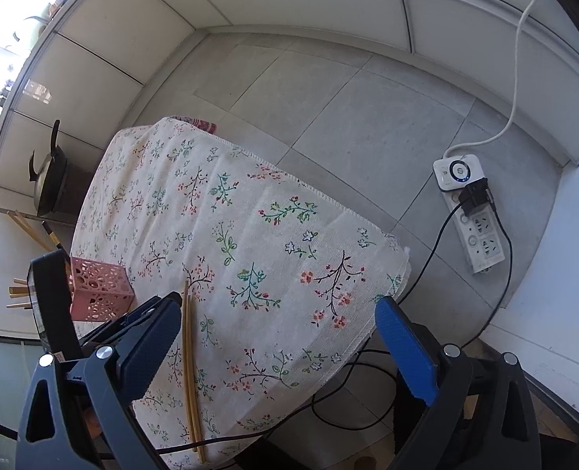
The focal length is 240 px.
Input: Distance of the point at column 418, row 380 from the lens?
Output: approx. 0.065 m
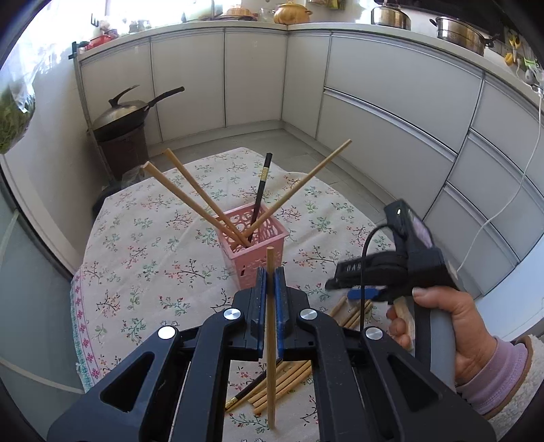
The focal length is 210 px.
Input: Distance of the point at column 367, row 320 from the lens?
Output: approx. 0.275 m
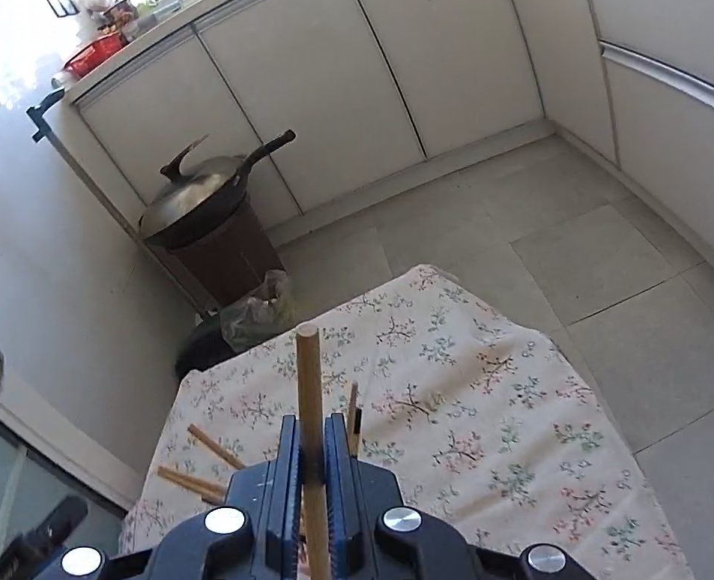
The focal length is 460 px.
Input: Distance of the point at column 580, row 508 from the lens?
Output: approx. 0.365 m
